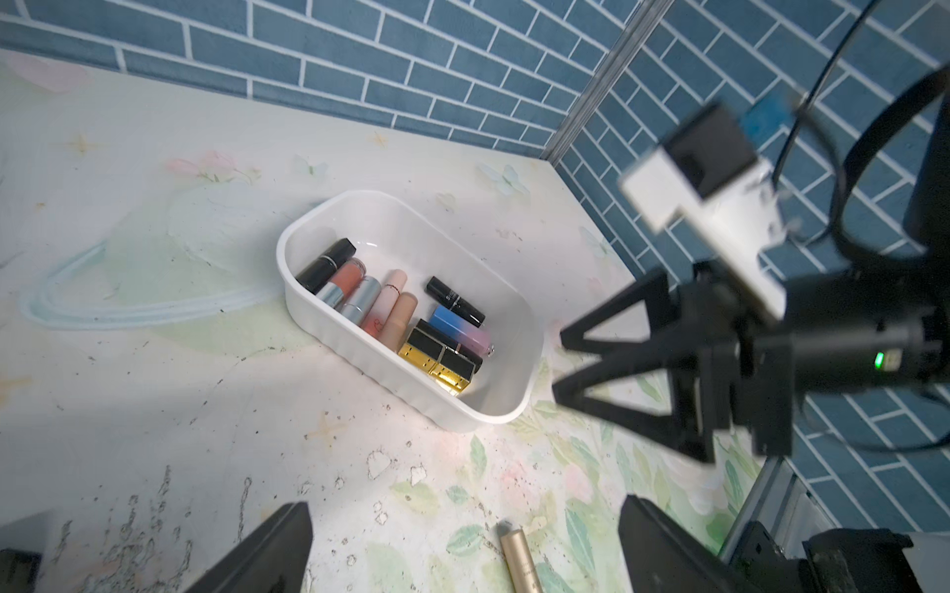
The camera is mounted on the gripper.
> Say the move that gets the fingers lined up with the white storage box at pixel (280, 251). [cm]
Left by 14.2 centimeters, then up by 1.5 centimeters.
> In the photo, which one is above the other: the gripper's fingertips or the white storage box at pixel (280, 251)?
The white storage box at pixel (280, 251).
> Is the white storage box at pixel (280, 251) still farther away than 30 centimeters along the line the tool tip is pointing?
No.
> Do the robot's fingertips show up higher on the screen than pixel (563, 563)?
Yes.
